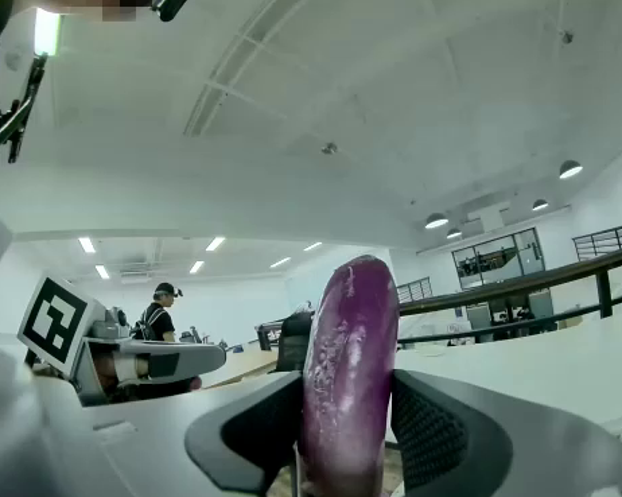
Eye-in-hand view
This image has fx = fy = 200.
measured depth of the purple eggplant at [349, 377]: 0.07 meters
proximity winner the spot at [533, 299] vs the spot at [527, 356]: the spot at [527, 356]
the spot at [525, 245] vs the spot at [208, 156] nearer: the spot at [208, 156]
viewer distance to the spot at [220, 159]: 2.89 meters
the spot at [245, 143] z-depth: 2.86 meters
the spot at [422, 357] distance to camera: 0.80 meters
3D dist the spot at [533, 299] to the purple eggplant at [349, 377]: 9.25 meters
